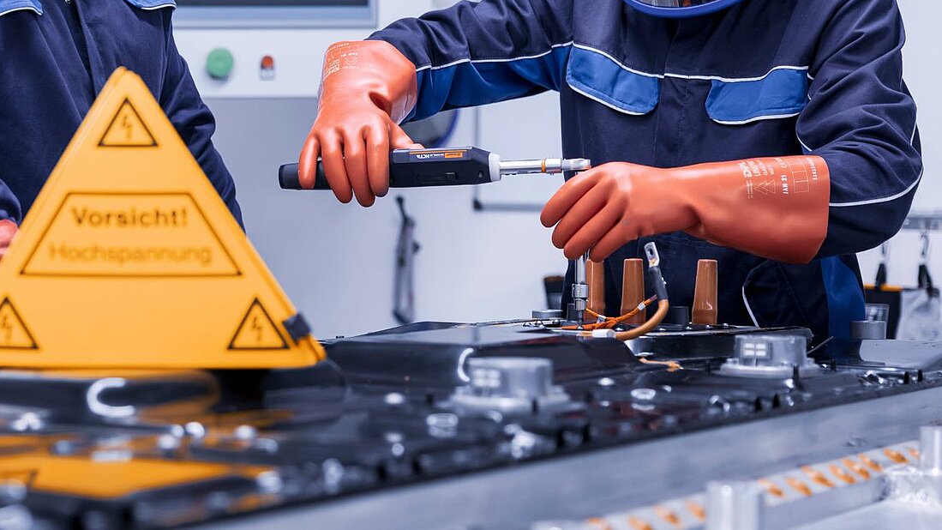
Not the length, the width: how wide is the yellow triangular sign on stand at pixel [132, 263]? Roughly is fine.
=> 0.3 m
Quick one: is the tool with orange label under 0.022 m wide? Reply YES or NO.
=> NO
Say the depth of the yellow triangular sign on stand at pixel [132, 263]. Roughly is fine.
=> 1.6 m
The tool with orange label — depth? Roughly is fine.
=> 2.2 m
